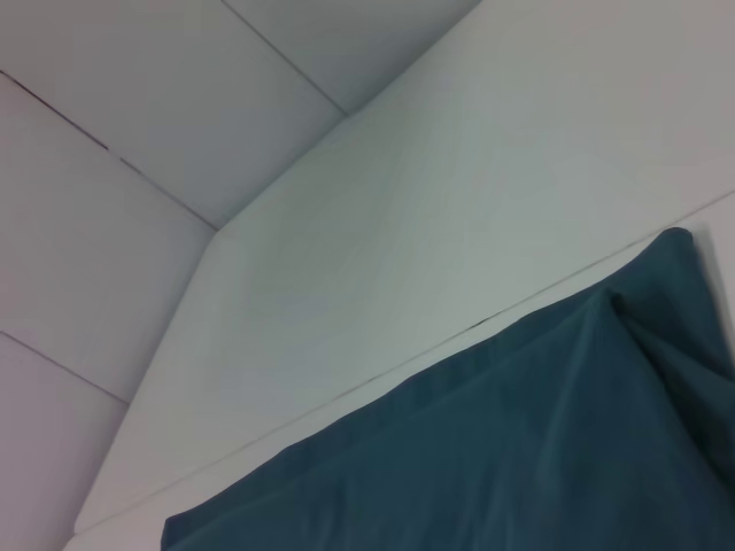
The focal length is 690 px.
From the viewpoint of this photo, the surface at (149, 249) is 47 inches away.
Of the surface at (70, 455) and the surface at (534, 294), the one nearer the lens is the surface at (534, 294).
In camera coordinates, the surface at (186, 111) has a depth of 44 inches.
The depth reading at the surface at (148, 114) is 45 inches.
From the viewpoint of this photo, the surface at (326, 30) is 39 inches away.
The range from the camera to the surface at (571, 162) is 20 inches.
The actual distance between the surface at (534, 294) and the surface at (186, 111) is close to 33 inches.
